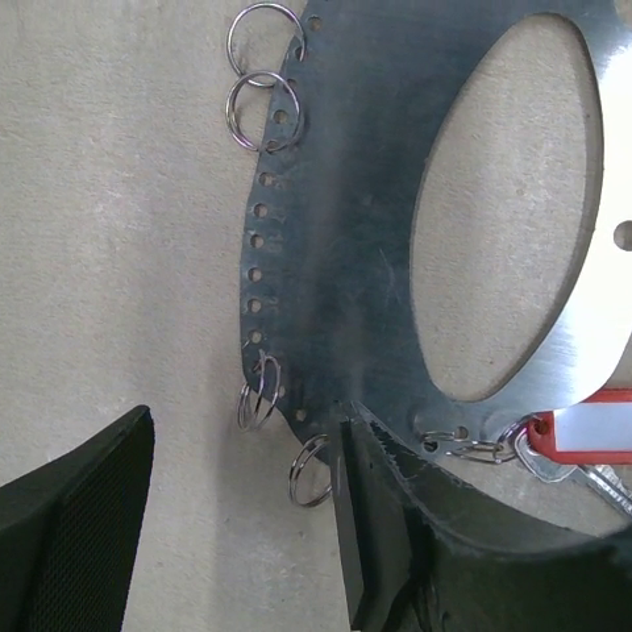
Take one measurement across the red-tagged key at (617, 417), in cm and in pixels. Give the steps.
Physical size ≈ 2.2 cm
Edges: (617, 389), (617, 464)
Apparent size = 464 − 389 = 75 px
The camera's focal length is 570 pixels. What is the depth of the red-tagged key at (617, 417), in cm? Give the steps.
Depth = focal length × physical size / apparent size = 570 × 2.2 / 75 = 16.7 cm
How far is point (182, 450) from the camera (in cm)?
18.1
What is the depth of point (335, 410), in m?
0.176
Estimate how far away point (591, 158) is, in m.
0.168
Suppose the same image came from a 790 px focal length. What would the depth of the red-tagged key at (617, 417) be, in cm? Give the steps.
Depth = focal length × physical size / apparent size = 790 × 2.2 / 75 = 23.2 cm
